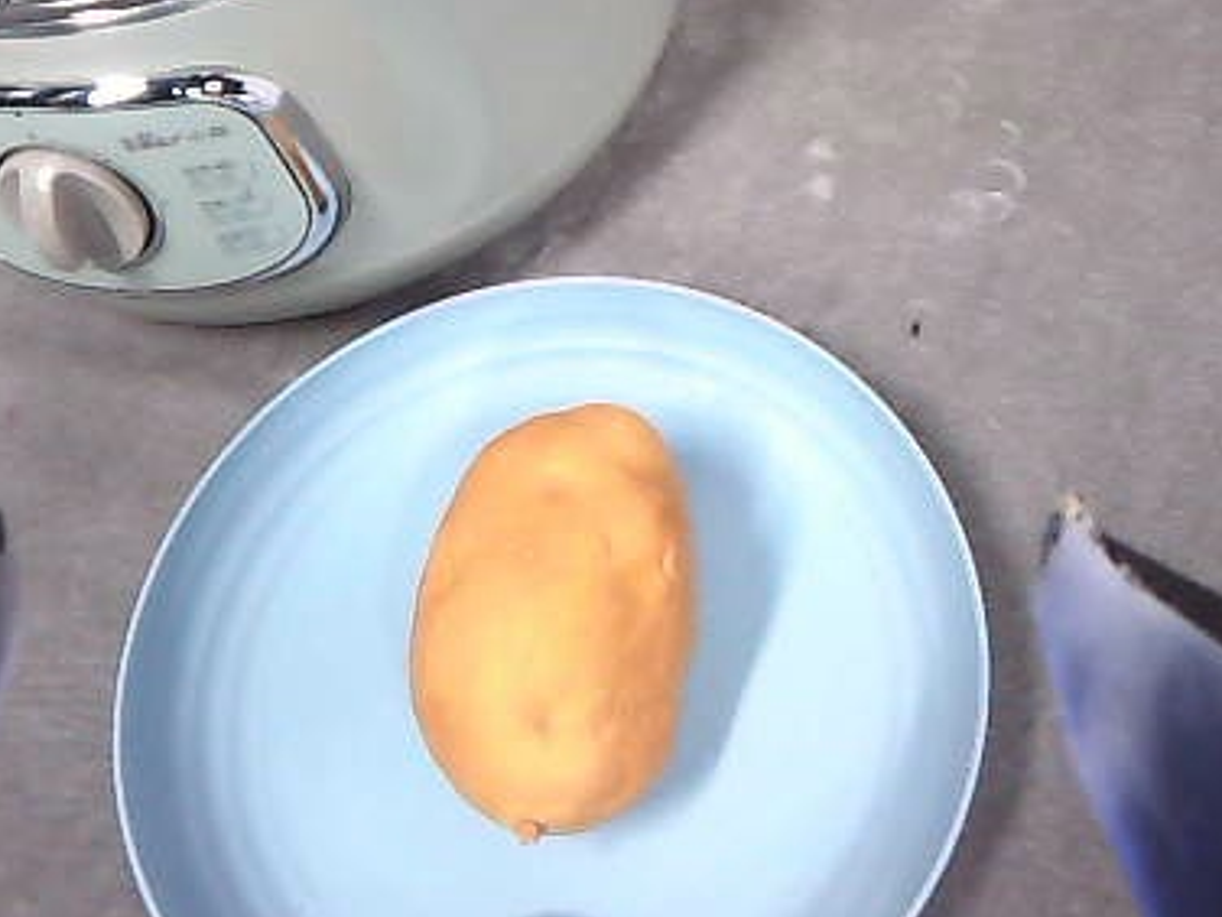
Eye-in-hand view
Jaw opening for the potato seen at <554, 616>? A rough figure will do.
I'd estimate 59 millimetres.
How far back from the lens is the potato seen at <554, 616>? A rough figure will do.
The camera is 300 millimetres from the potato seen at <554, 616>.
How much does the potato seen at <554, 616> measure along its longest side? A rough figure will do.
That's around 88 millimetres.
